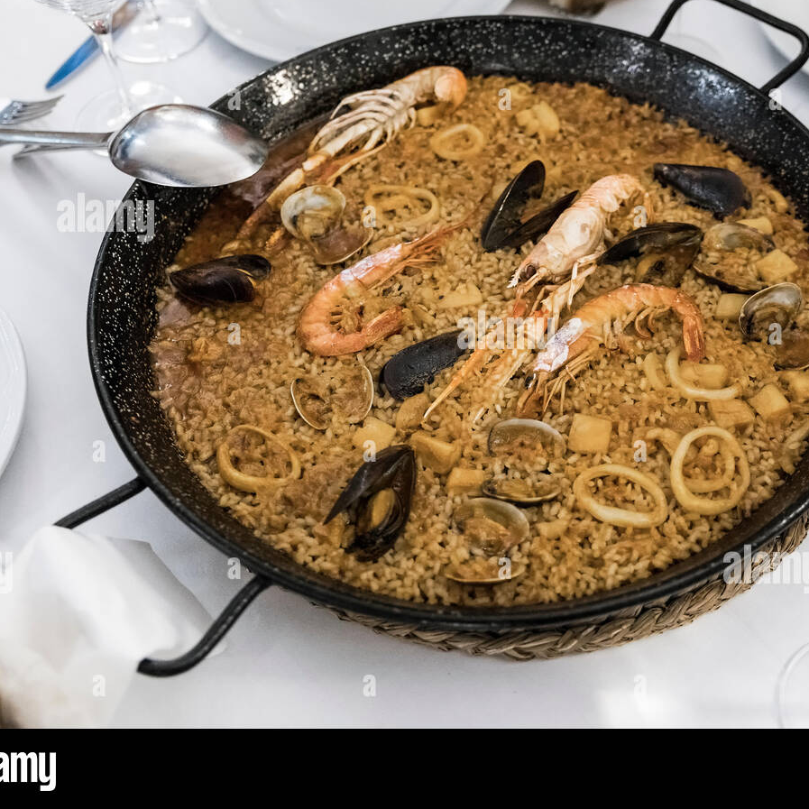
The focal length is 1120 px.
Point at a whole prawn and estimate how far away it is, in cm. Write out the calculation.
Position in the image: (546, 280)
Edges: (427, 418), (626, 174)
Apparent size = sqrt((626 - 427)^2 + (418 - 174)^2) = 315 px
True size: about 17.6 cm
Depth = focal length * true size / apparent size = 1120 * 17.6 / 315 = 62.6 cm
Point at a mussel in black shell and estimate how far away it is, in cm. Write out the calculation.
Position in the image: (378, 501)
Edges: (358, 556), (399, 445)
Apparent size = sqrt((399 - 358)^2 + (556 - 445)^2) = 118 px
True size: about 5.6 cm
Depth = focal length * true size / apparent size = 1120 * 5.6 / 118 = 53.2 cm
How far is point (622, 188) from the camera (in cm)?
65.5
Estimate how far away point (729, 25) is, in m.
0.794
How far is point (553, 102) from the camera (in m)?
0.716
